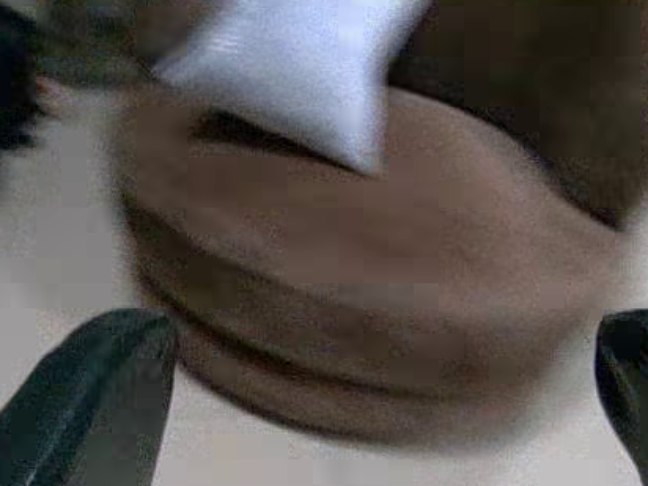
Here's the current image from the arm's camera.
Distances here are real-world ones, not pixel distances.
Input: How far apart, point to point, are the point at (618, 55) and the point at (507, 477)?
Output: 0.593 m
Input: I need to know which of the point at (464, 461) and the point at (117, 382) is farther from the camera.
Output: the point at (464, 461)
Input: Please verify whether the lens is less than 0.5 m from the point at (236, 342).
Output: no
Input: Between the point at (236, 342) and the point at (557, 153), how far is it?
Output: 0.503 m
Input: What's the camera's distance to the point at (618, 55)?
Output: 0.826 m
